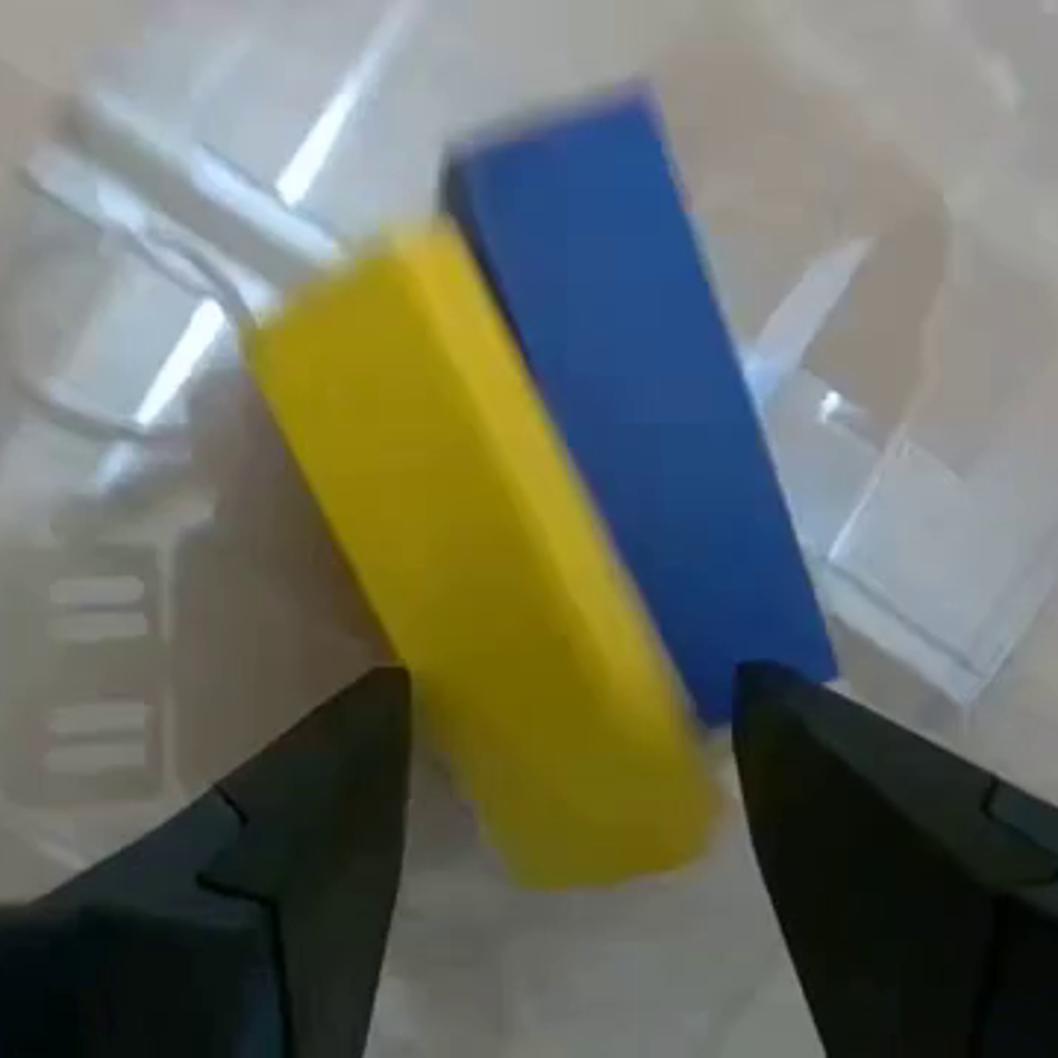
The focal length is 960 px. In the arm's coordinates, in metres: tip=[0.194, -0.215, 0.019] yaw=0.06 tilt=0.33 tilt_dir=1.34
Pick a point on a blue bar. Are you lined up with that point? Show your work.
Blue bar: pixel (636, 383)
Going straight down, the gripper lands at: (575, 698)
Offset right in the picture: about 0.006 m
Offset up in the picture: about 0.036 m
Picture right, in the arm's axes = (cos(yaw), sin(yaw)) = (cos(0.06), sin(0.06)) = (0.998, 0.060)
Picture up, in the arm's axes = (-sin(yaw), cos(yaw)) = (-0.060, 0.998)
Move = offset right * picture right + offset up * picture up = 0.006 * (0.998, 0.060) + 0.036 * (-0.060, 0.998) = (0.004, 0.036) m
New position = tip + move = (0.194, -0.215) + (0.004, 0.036) = (0.198, -0.179) m
Length of the move = sqrt(0.004^2 + 0.036^2) = 0.036 m
Lined up (within 0.02 m)? 0.036 >= 0.02, so no
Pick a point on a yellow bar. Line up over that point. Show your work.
Yellow bar: pixel (474, 559)
Going straight down, the gripper lands at: (575, 698)
Offset right in the picture: about -0.012 m
Offset up in the picture: about 0.017 m
Picture right, in the arm's axes = (cos(yaw), sin(yaw)) = (cos(0.06), sin(0.06)) = (0.998, 0.060)
Picture up, in the arm's axes = (-sin(yaw), cos(yaw)) = (-0.060, 0.998)
Move = offset right * picture right + offset up * picture up = -0.012 * (0.998, 0.060) + 0.017 * (-0.060, 0.998) = (-0.013, 0.016) m
New position = tip + move = (0.194, -0.215) + (-0.013, 0.016) = (0.181, -0.199) m
Length of the move = sqrt((-0.013)^2 + 0.016^2) = 0.021 m
Lined up before the move (within 0.02 m)? 0.021 >= 0.02, so no
